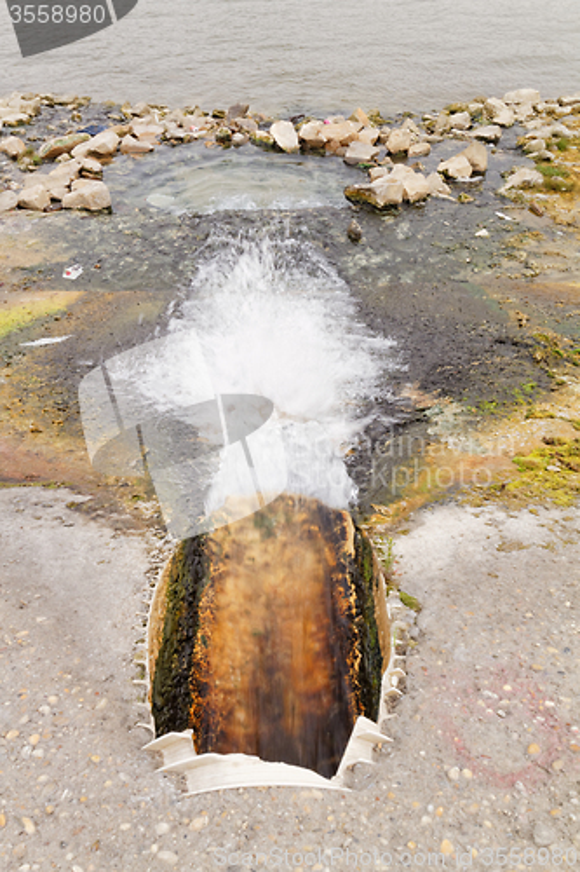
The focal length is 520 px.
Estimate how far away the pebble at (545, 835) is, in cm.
290.6
